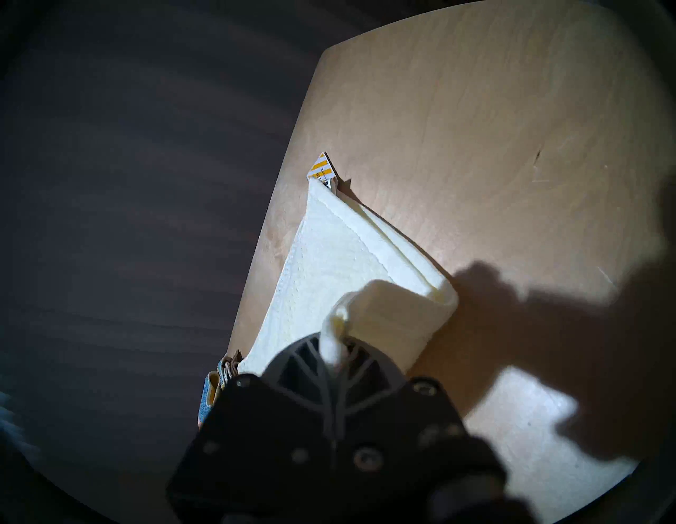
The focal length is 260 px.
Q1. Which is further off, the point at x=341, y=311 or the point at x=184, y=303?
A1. The point at x=184, y=303.

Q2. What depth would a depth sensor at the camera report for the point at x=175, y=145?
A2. 0.772 m.

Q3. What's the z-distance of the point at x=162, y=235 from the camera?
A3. 0.898 m.

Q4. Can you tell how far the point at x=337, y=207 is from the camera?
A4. 0.253 m.

